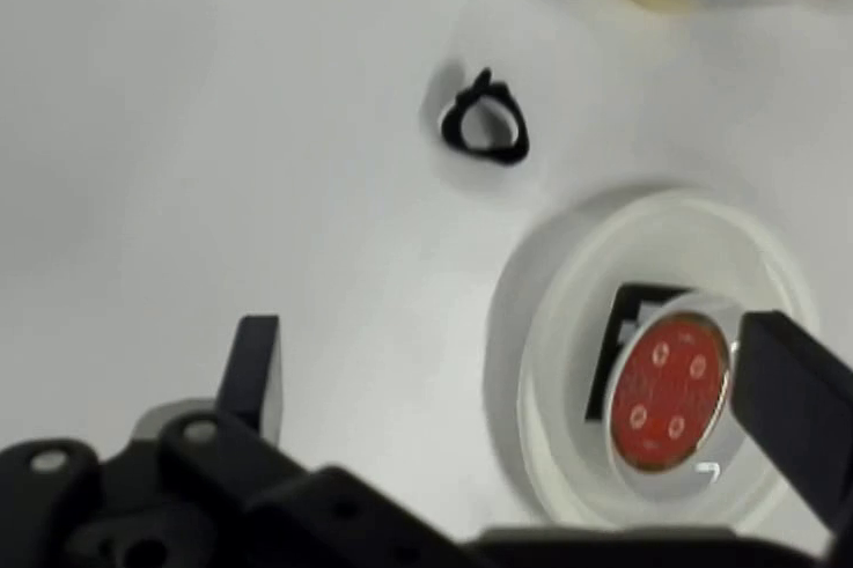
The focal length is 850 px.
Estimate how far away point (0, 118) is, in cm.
25.0
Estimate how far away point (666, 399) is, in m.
0.319
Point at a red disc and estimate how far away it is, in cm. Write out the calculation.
Pixel: (668, 388)
Edge pixels: (633, 467), (704, 317)
Apparent span = √((704 − 633)² + (467 − 317)²) = 166 px
Physical span ≈ 6.2 cm
Distance from the camera = focal length × physical span ÷ apparent span = 850 × 6.2 ÷ 166 = 31.7 cm
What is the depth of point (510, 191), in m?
0.318
